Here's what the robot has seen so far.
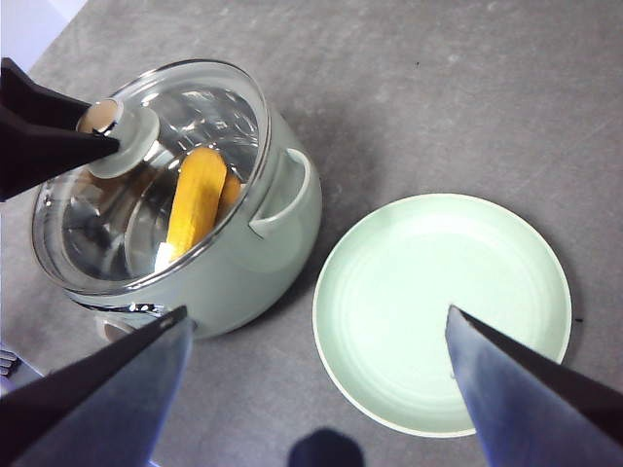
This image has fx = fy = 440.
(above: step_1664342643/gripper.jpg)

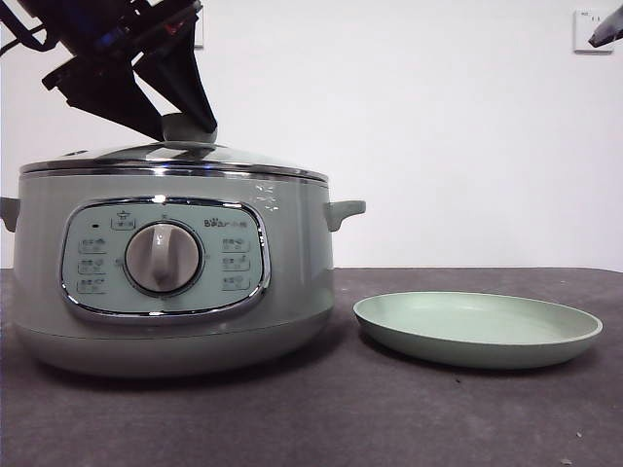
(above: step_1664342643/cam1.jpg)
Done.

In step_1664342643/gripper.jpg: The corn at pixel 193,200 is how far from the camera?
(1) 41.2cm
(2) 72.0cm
(1)
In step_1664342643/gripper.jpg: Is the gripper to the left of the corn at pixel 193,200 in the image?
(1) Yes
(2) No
(2)
